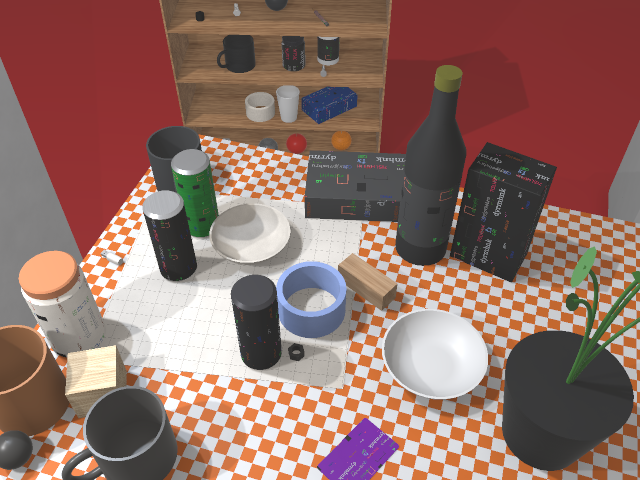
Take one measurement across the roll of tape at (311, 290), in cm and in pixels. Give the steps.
Actual size ~ 10.3 cm
Edge pixels: (311, 261), (311, 337)
Size in the image = 337 - 261 = 76 px
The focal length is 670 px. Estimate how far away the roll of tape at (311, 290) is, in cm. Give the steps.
Distance from the camera = focal length * actual size / size in the image = 670 * 10.3 / 76 = 90.8 cm
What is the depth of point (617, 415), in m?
0.680
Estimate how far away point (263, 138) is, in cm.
231.5
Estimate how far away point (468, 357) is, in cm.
85.0
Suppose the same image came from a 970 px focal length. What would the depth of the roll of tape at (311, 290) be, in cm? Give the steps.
Distance from the camera = focal length * actual size / size in the image = 970 * 10.3 / 76 = 131.5 cm
